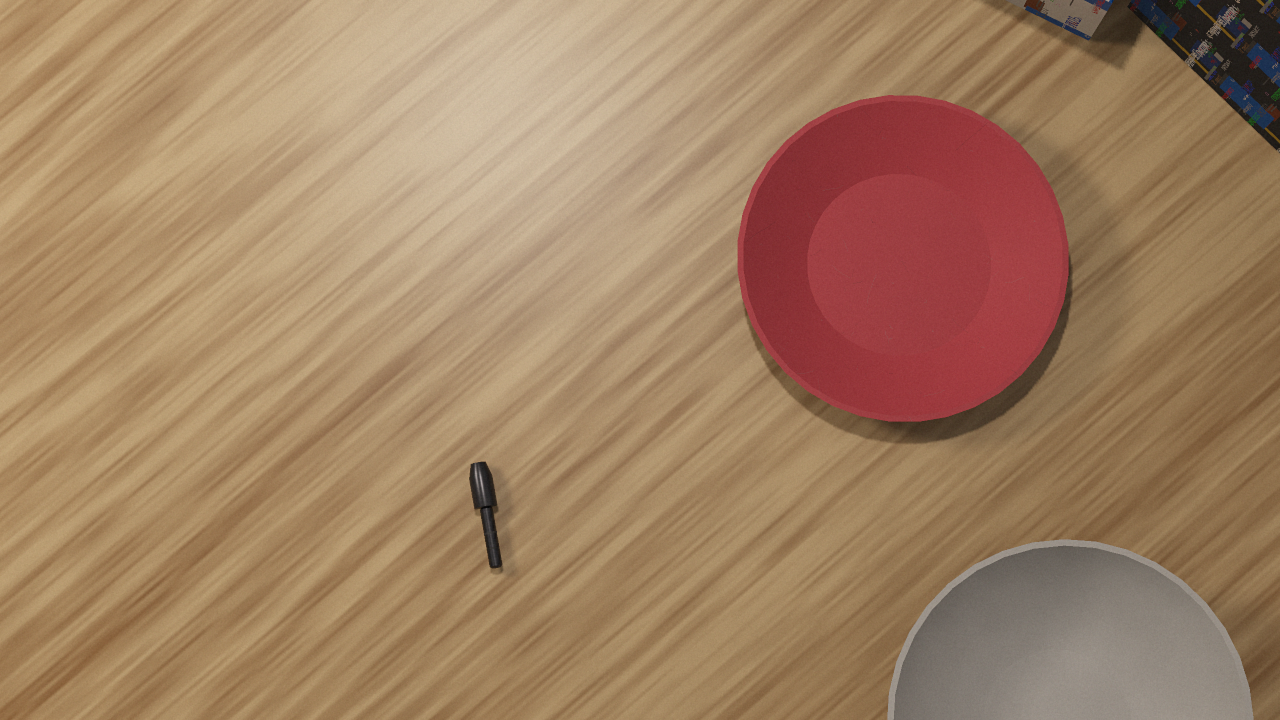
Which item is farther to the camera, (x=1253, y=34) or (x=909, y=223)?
(x=909, y=223)

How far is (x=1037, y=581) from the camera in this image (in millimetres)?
1372

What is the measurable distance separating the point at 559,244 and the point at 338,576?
196mm

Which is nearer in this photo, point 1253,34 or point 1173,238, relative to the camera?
point 1253,34

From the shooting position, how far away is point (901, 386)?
1.394 metres

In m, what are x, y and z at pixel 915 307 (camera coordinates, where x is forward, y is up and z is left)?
(1.409, 0.026, -0.135)

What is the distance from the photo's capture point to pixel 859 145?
1.412 metres

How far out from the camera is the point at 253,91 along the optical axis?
142.8cm

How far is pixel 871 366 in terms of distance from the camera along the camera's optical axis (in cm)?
140.1

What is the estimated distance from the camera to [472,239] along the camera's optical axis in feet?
4.651

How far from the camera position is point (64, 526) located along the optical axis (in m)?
1.397

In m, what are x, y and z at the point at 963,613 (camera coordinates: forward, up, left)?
(1.368, -0.121, -0.154)

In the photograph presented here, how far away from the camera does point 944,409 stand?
138.2cm

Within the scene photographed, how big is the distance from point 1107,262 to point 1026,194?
0.055 meters

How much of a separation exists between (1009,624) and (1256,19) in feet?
1.016

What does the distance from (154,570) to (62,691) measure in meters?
0.073
